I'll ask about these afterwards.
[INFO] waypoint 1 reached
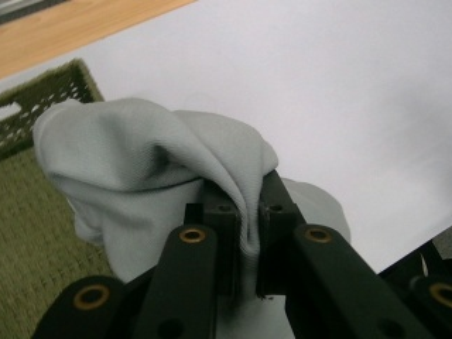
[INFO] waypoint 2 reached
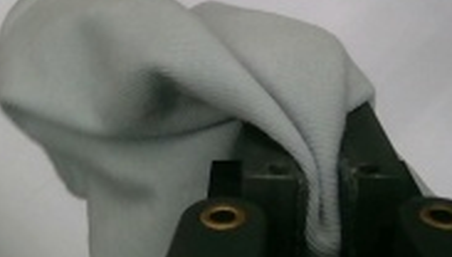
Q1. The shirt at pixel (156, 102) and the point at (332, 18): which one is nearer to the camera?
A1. the shirt at pixel (156, 102)

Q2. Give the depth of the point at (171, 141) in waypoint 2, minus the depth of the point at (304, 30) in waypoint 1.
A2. -15.7 inches

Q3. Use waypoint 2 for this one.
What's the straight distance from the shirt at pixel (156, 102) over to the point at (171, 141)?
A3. 0.6 inches

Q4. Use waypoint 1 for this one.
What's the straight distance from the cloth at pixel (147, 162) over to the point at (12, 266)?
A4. 15.2 inches

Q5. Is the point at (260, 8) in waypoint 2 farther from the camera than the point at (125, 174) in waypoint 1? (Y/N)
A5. Y

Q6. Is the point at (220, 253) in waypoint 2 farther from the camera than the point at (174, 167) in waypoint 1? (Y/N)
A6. N

